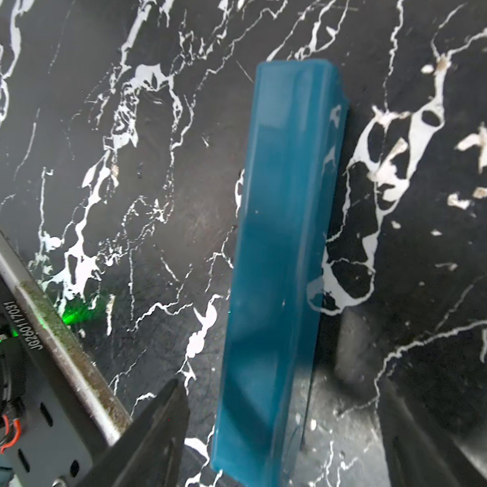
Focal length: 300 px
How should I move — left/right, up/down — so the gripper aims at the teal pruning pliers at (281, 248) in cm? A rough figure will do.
Shift 0 centimetres to the left and 4 centimetres up.
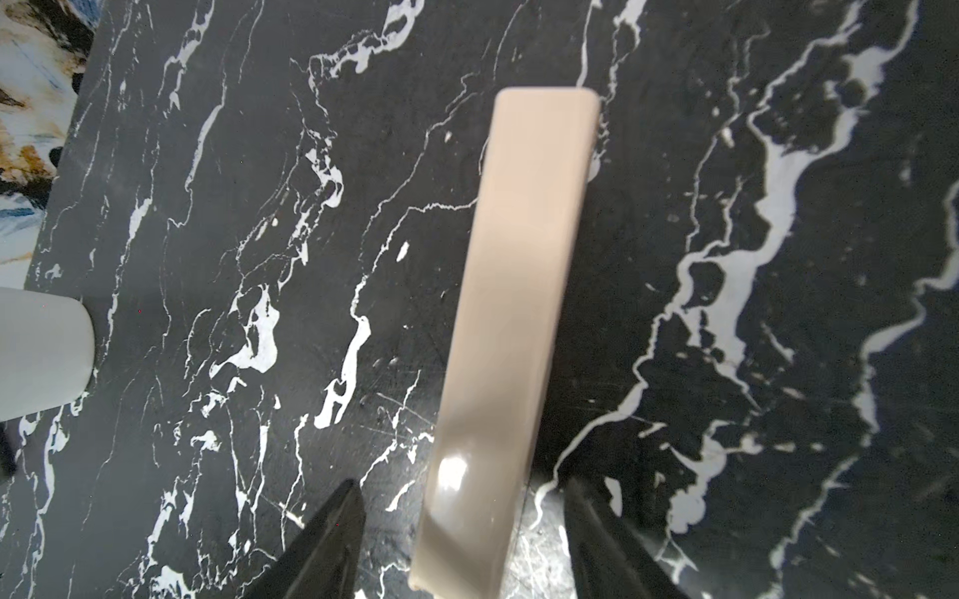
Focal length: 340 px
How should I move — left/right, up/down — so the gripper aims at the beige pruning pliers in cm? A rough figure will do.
Shift 1 centimetre to the right and 4 centimetres up.
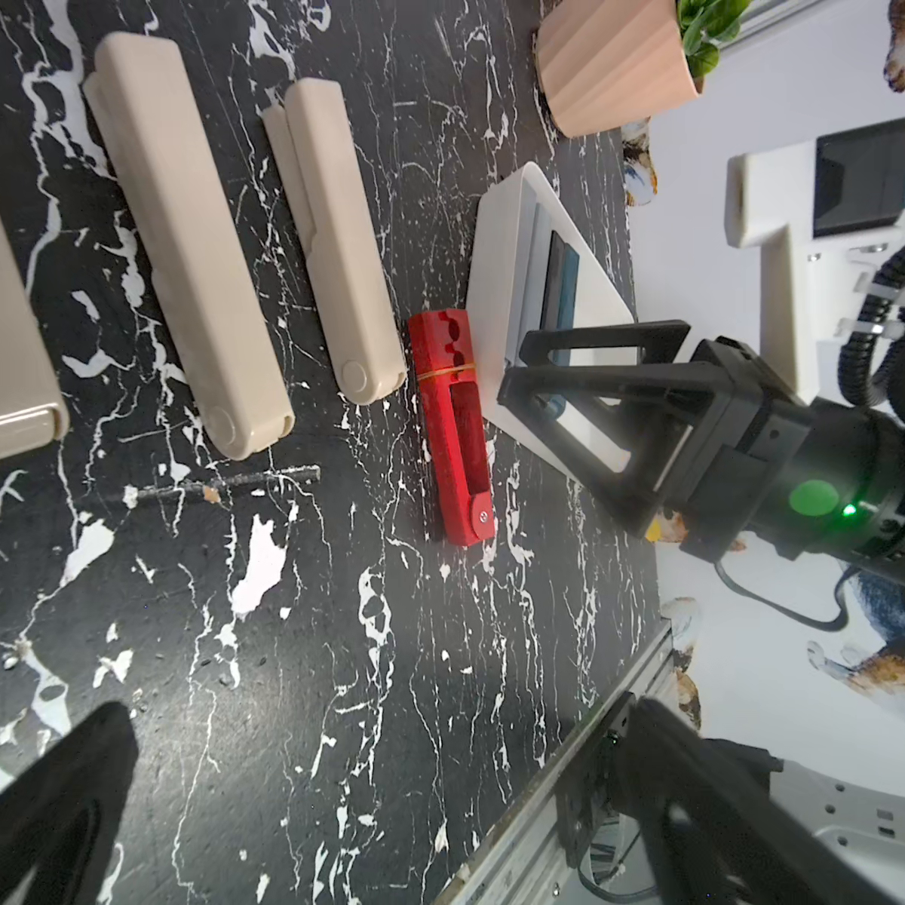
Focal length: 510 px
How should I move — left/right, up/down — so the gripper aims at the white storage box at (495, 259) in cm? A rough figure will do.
Shift 8 centimetres to the right and 4 centimetres up.
